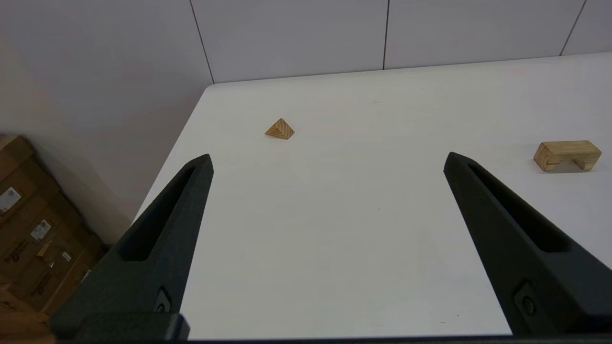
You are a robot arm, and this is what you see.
Any idea how far the point at (336, 73) is from the point at (263, 54)? Give it in cm. Answer in a sentence. Answer: The segment joining the point at (336, 73) and the point at (263, 54) has a length of 17.2 cm.
Any idea how far the pale arched block located at (566, 155) is from the small triangular wedge located at (280, 129)? Give it in cm. Answer in a sentence. Answer: The segment joining the pale arched block located at (566, 155) and the small triangular wedge located at (280, 129) has a length of 41.3 cm.
Any idea how far the point at (205, 66) is from the point at (472, 272)? Give it in cm. Answer in a sentence. Answer: The segment joining the point at (205, 66) and the point at (472, 272) has a length of 66.9 cm.
Any idea how far the point at (537, 316) is from the point at (420, 16)? Give it in cm. Answer in a sentence. Answer: The segment joining the point at (537, 316) and the point at (420, 16) has a length of 70.9 cm.
